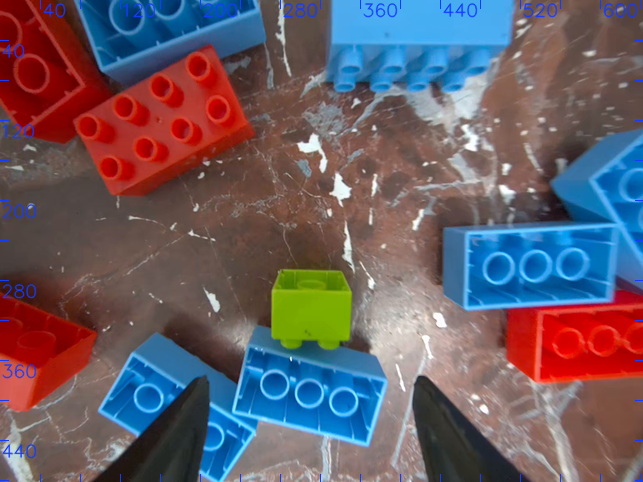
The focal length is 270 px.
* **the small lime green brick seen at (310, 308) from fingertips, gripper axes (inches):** right by 0.1, up by 0.6, forward by 0.9
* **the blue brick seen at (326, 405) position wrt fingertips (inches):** right by 0.4, down by 1.4, forward by 0.8
